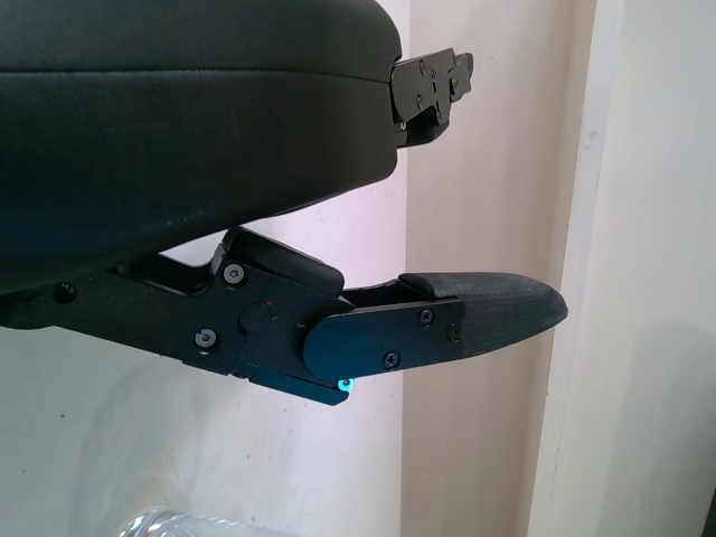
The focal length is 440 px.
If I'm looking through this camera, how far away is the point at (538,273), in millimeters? 528 millimeters
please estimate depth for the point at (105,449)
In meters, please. 0.154 meters
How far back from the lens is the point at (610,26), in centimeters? 39.5 centimeters
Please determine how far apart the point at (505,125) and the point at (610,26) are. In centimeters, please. 13.2 centimeters
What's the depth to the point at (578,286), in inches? 18.4 inches
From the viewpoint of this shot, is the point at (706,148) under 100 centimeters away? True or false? True
